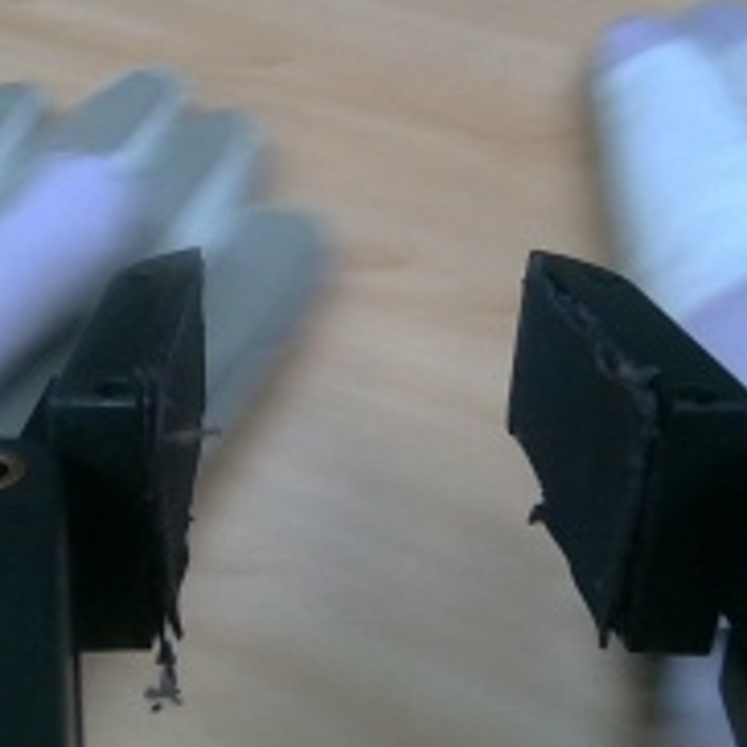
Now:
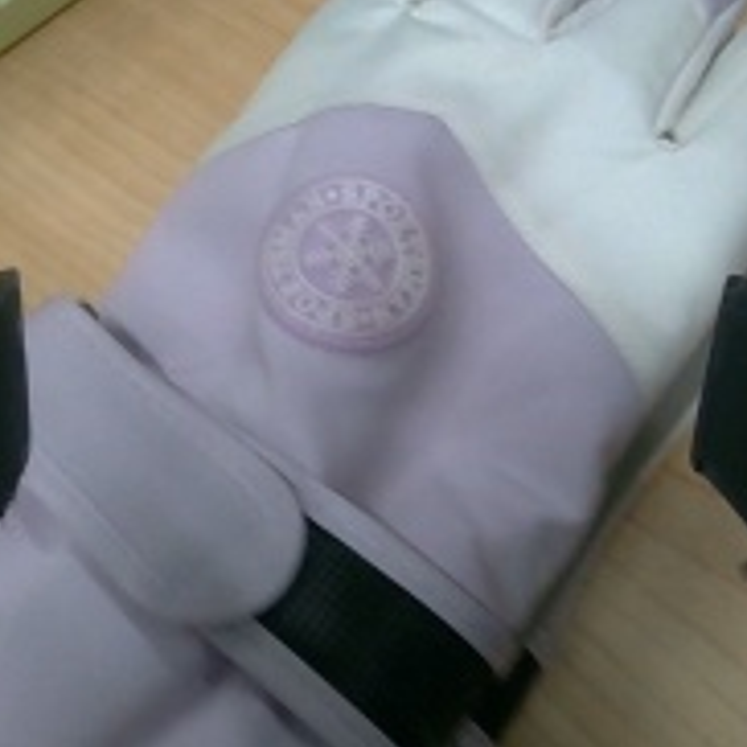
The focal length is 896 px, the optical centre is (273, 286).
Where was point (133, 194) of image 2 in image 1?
out of view
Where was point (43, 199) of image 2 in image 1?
out of view
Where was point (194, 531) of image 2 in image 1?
out of view
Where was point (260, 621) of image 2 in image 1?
out of view
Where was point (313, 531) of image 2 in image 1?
out of view
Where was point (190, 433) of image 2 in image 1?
out of view
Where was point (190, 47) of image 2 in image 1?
out of view
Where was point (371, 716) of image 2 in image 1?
out of view
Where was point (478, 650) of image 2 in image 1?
out of view
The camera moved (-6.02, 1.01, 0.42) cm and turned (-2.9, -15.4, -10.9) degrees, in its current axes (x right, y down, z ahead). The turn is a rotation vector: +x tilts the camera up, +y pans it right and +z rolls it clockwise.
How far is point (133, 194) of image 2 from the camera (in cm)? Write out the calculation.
Match in image 1: out of view, so can't triangulate
Depth by eye ≈ 26.2 cm
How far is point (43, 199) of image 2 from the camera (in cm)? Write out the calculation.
Match in image 1: out of view, so can't triangulate
Depth by eye ≈ 26.5 cm
